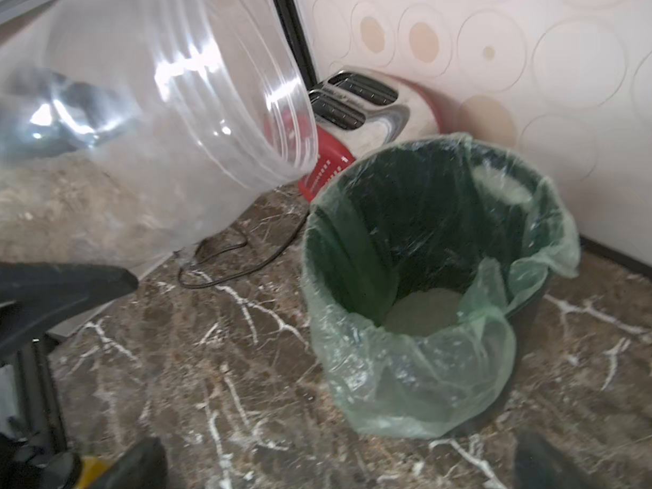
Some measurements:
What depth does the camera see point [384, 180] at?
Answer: Somewhere near 0.359 meters.
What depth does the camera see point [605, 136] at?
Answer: Somewhere near 0.434 meters.
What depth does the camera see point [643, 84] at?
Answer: Somewhere near 0.374 meters.
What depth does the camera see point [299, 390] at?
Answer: Somewhere near 0.489 meters.
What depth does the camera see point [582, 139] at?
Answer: Somewhere near 0.459 meters.
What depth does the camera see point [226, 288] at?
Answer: Somewhere near 0.643 meters.
